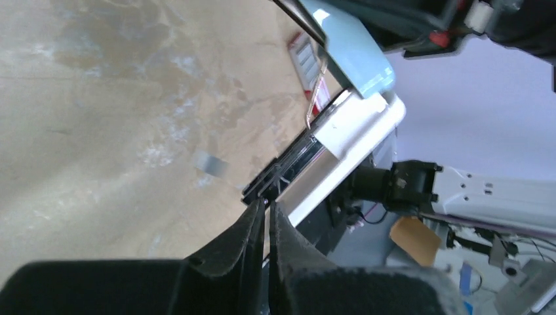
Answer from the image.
The camera sees the spot at pixel 345,155 at a depth of fourteen centimetres.
The camera sees the spot at pixel 65,258 at a depth of eighteen centimetres.
The camera sees the spot at pixel 326,57 at a depth of thirteen centimetres.
The camera sees the spot at pixel 408,17 at a depth of eleven centimetres.
The camera sees the spot at pixel 72,224 at a depth of eighteen centimetres.
The camera sees the spot at pixel 511,178 at a depth of forty centimetres.
The range from the camera to the spot at pixel 467,202 is forty-one centimetres.
